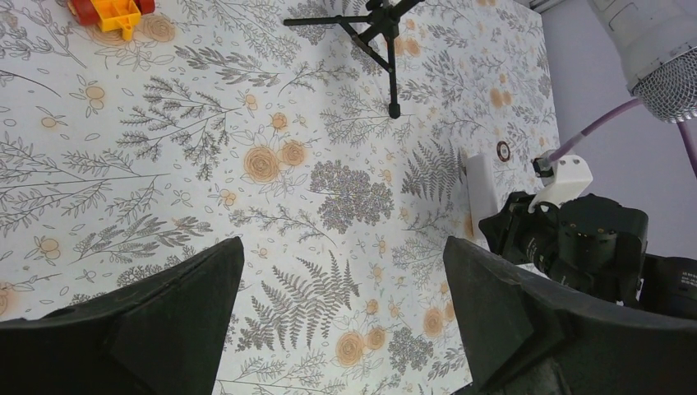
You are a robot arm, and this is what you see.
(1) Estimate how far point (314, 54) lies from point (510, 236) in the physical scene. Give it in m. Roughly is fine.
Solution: It comes to 0.33 meters.
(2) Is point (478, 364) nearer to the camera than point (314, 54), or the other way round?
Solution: Point (478, 364) is nearer the lens.
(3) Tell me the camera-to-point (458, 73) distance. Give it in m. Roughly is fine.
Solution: About 0.61 meters.
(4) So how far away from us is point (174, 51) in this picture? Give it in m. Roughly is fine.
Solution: Maybe 0.34 meters.
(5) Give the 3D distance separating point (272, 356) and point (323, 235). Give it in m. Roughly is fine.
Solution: My estimate is 0.14 meters.
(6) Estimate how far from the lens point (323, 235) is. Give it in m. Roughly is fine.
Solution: Point (323, 235) sits about 0.41 meters away.
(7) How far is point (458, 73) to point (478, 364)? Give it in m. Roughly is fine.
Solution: Around 0.58 meters, point to point.
